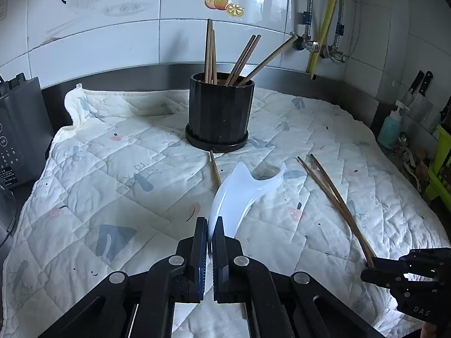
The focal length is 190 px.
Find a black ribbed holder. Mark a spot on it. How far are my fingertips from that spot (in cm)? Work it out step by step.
Where the fingertips would meet: at (211, 221), depth ≈ 13.1 cm
Black ribbed holder: at (219, 112), depth ≈ 27.4 cm
Ahead = object depth - fingertip depth = 27.4 - 13.1 = 14.3 cm
Right of the fingertips ≈ 1.1 cm
Down from the fingertips ≈ -12.1 cm
Total distance = √(ahead² + right² + down²) = √(14.3² + 1.1² + (-12.1)²) = 18.8 cm
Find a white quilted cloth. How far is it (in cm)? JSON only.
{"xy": [122, 187], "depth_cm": 23.2}
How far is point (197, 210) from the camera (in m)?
0.214
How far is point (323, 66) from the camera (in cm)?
49.6
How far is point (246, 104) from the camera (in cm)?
28.2
